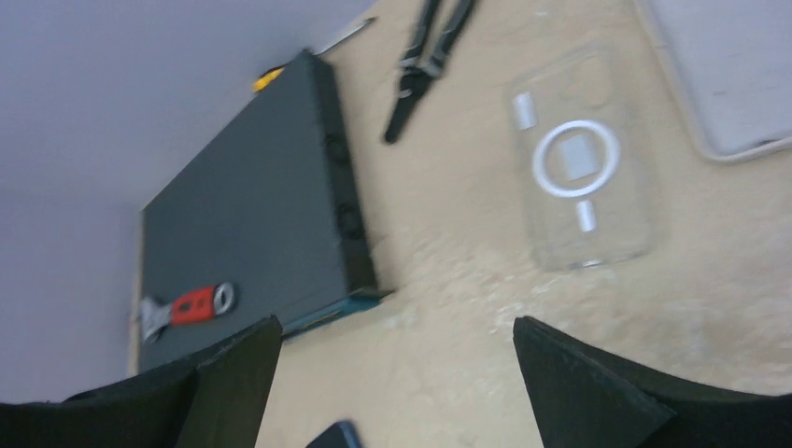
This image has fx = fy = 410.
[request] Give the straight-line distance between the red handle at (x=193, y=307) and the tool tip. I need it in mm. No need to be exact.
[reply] 413 millimeters
